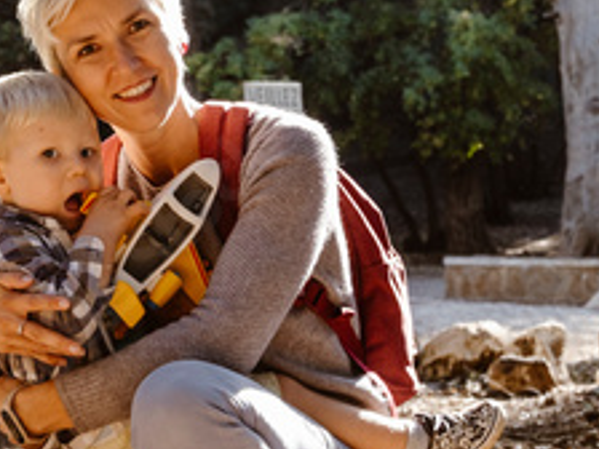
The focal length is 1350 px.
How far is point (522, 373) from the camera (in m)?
7.316
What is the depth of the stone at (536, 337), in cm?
800.8
